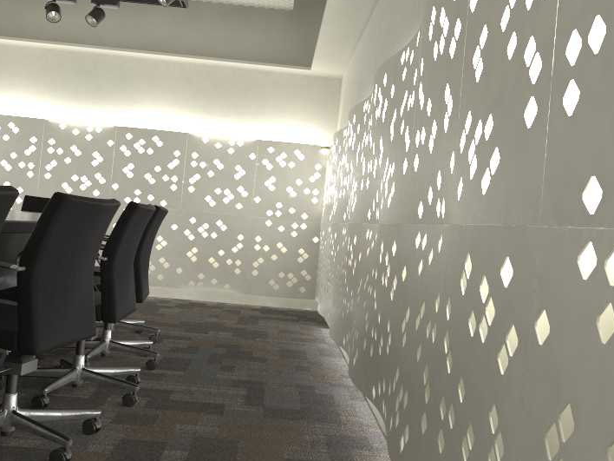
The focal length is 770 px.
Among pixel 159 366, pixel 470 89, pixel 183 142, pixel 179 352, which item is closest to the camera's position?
pixel 470 89

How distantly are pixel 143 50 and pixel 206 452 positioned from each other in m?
4.62

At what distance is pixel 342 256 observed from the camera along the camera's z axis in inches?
175

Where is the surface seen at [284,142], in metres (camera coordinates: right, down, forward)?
(-0.19, -0.74, 6.47)

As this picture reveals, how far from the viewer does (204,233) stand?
21.7 feet

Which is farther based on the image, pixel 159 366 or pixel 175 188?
pixel 175 188

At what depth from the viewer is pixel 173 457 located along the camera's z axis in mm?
2328

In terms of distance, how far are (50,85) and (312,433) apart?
4.81 meters

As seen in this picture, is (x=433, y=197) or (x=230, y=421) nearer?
(x=433, y=197)

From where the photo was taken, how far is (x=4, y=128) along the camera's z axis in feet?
20.9

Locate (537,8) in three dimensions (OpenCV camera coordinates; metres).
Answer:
(0.38, -0.37, 1.25)

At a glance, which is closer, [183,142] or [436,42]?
[436,42]

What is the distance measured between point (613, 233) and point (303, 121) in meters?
5.78

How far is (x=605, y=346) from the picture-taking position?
927mm

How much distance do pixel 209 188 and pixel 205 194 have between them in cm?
6

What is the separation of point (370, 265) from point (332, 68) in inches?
134

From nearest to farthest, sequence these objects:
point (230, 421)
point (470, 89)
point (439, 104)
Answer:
point (470, 89), point (439, 104), point (230, 421)

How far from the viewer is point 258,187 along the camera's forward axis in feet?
21.3

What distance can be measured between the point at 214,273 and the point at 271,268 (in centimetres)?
48

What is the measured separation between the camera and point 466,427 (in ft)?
4.88

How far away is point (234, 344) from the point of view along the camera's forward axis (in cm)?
450

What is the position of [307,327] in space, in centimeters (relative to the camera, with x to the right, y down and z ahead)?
(0, 69, 551)

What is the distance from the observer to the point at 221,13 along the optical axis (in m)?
6.60
